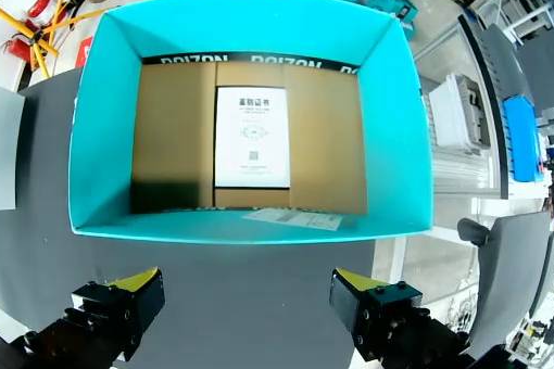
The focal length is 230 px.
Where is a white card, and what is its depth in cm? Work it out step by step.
Position in the image: (251, 137)
Edge pixels: (215, 137), (288, 137)
Size in the image = 288 − 215 = 73 px
Physical size ≈ 11.3 cm
Depth = focal length × physical size ÷ size in the image = 230 × 11.3 ÷ 73 = 35.6 cm
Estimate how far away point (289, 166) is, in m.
0.348
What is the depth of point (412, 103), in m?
0.218
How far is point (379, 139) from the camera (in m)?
0.303
